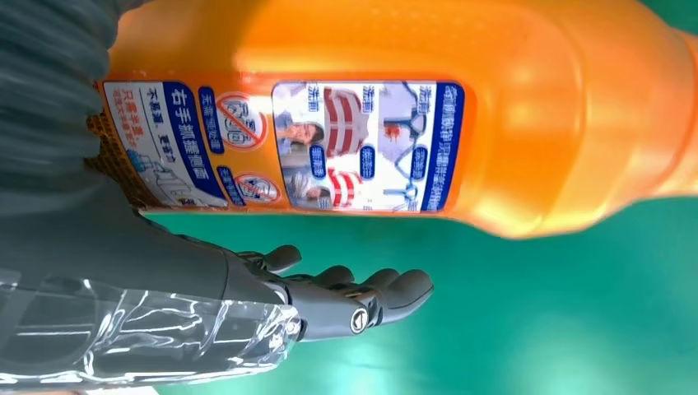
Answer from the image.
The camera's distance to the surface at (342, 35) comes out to 3.9 inches.
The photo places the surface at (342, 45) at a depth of 3.9 inches.
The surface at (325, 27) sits 3.9 inches from the camera.
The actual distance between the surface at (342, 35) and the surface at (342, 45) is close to 0.1 inches.
